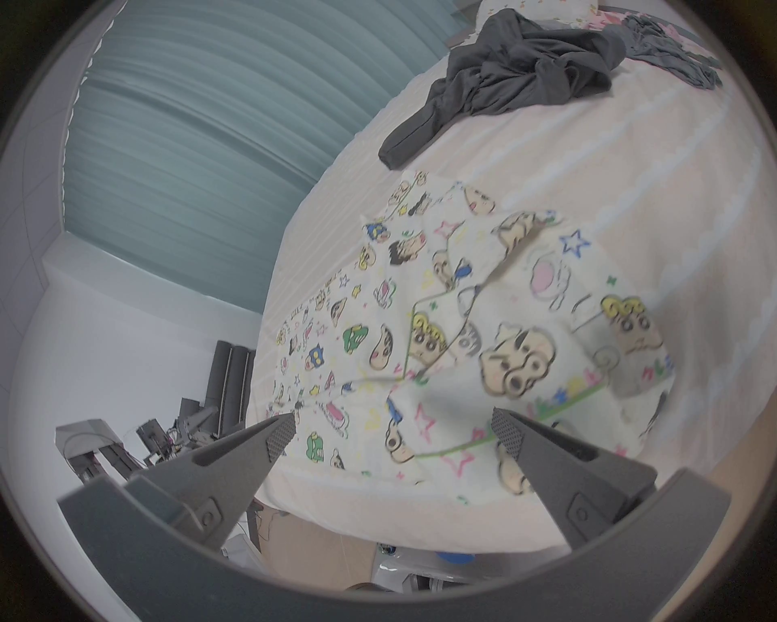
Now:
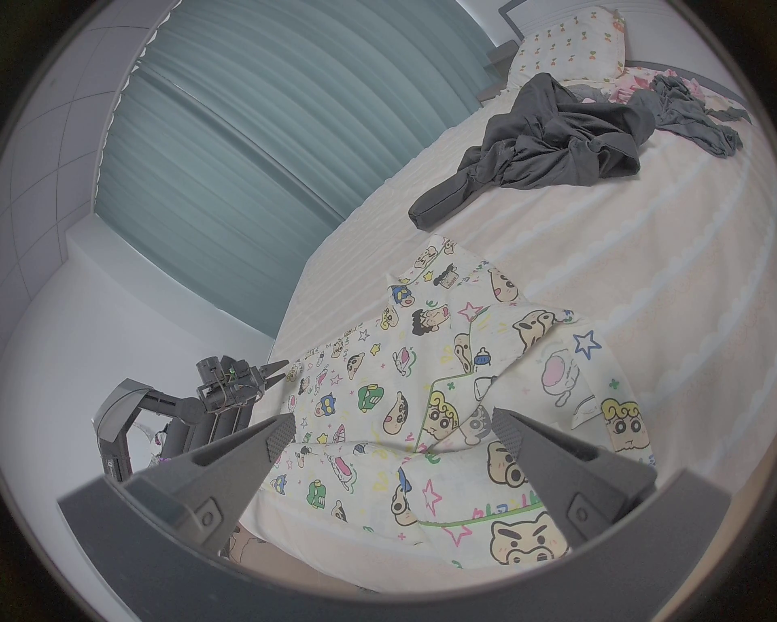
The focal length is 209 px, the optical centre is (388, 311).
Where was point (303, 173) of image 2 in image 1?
[268, 140]
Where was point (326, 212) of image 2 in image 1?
[299, 177]
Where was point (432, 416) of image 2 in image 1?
[417, 339]
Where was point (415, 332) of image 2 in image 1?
[393, 263]
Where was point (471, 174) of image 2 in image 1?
[437, 105]
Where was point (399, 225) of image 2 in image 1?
[371, 171]
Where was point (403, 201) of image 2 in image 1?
[374, 148]
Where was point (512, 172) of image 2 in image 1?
[481, 99]
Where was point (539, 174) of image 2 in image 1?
[508, 98]
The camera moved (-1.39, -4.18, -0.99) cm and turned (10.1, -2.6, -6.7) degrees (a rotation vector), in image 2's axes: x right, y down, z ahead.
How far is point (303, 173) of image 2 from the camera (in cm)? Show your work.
Match in image 1: (268, 140)
Lens distortion: too large to triangulate
Depth by eye ≈ 122.4 cm
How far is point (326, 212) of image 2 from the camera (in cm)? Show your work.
Match in image 1: (299, 177)
Lens distortion: too large to triangulate
Depth by eye ≈ 143.6 cm
